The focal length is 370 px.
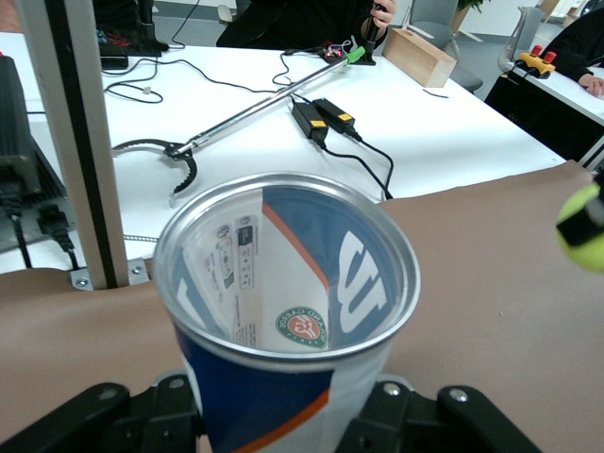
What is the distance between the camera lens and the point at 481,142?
0.989 meters

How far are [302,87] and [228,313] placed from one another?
87.1 cm

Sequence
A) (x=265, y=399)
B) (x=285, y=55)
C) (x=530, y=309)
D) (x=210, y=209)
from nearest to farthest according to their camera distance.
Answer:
1. (x=265, y=399)
2. (x=210, y=209)
3. (x=530, y=309)
4. (x=285, y=55)

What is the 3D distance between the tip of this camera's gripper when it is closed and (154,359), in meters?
0.269

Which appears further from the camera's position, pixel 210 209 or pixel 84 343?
pixel 84 343

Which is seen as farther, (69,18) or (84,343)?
(84,343)

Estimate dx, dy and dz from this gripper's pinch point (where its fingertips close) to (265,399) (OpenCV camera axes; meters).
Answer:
(0.001, -0.020, -0.074)

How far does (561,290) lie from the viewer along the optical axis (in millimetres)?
627

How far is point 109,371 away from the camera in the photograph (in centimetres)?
36.0

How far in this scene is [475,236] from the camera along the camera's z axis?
2.201 ft

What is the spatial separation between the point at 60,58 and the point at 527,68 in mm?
1887

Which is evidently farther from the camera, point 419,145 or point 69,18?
point 419,145

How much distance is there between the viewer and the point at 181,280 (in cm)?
11.3

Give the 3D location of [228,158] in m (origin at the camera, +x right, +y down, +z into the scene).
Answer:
(-0.140, -0.133, 0.670)

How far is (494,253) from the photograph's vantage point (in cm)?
65.2

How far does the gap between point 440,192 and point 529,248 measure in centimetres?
19.7

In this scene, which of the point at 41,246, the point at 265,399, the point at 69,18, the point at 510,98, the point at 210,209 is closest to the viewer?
the point at 265,399

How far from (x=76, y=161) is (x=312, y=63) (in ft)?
3.069

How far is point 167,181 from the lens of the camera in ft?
1.930

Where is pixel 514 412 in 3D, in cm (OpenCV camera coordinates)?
(25.7, 22.4, 44.5)

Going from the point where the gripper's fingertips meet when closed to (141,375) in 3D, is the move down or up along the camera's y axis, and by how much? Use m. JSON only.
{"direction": "down", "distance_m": 0.083}

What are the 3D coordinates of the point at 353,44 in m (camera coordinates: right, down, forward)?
(0.153, -0.588, 1.152)

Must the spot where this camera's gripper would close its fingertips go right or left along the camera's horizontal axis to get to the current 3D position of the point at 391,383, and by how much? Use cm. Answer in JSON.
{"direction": "right", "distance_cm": 3.9}

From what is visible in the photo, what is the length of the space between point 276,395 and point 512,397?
0.488m

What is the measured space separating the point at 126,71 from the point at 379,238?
0.861 metres

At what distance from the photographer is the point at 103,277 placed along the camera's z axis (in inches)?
15.71

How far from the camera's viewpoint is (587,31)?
1.758 m
